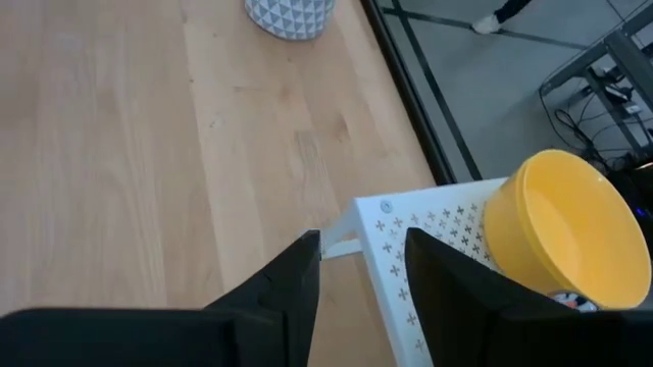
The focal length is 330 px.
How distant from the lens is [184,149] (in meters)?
0.35

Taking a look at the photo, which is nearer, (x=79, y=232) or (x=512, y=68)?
(x=79, y=232)

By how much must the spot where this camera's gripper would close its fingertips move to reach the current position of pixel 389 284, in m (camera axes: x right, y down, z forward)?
(0.029, 0.047, 0.107)

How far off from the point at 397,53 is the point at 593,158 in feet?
7.67

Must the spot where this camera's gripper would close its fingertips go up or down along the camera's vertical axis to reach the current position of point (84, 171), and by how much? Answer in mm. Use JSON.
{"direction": "up", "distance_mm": 31}

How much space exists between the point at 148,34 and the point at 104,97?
10.5 centimetres

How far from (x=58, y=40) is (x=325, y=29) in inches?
13.40

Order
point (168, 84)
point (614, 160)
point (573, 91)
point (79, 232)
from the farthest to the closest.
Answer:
point (573, 91) > point (614, 160) > point (168, 84) > point (79, 232)

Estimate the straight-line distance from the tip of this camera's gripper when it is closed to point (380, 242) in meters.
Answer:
0.12

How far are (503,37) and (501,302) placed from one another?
3.10 m

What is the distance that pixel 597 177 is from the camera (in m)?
0.27

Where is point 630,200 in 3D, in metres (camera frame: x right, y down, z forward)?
(1.699, 0.084, 1.841)

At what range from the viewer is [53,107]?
316mm

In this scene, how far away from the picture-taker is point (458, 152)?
1.80m

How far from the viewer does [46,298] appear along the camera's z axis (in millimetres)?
254

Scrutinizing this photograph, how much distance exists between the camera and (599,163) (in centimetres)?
212.8

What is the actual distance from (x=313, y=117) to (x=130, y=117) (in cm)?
20.8

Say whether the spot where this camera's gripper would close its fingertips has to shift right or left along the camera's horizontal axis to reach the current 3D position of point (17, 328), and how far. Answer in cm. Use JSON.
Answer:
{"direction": "left", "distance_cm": 4.4}

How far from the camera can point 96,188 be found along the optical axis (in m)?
0.30

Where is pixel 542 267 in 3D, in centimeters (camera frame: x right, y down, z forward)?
(14.1, 5.4, 21.5)

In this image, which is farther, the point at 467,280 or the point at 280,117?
the point at 280,117

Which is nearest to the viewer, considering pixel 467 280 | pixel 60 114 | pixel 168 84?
pixel 467 280

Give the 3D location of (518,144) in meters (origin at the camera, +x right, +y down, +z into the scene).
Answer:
(1.183, -0.257, 2.040)

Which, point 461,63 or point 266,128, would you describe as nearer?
point 266,128

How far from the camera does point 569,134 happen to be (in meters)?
2.31

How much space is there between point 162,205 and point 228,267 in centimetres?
8.7

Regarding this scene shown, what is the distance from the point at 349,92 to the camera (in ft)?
1.55
